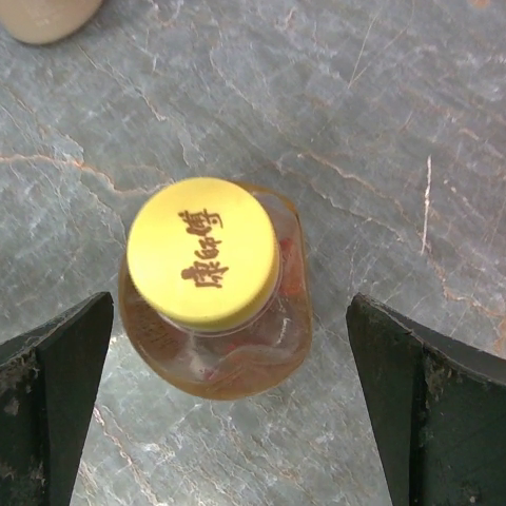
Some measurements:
Is the bottle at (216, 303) within 0.14 m of the gripper fingertips along a straight line?
Yes.
where is the yellow cap at (201, 253) relative to the bottle at (216, 303) in camera left/right, up/down, forward/back terms? In m, please. Count left and up and forward as positive.
(0.003, 0.009, 0.002)
